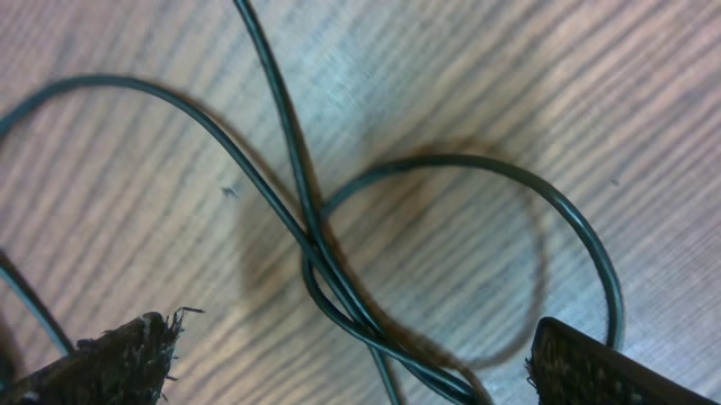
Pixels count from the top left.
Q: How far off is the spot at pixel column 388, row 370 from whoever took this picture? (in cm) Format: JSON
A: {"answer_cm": 16.0}
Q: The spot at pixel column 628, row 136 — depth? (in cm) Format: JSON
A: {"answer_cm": 13.3}
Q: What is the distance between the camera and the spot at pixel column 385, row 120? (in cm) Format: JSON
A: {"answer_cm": 13.9}
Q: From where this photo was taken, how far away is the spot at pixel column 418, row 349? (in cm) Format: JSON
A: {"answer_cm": 15.7}
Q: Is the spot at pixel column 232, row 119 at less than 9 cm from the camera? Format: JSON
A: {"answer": false}
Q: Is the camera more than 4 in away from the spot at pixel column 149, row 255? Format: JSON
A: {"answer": true}
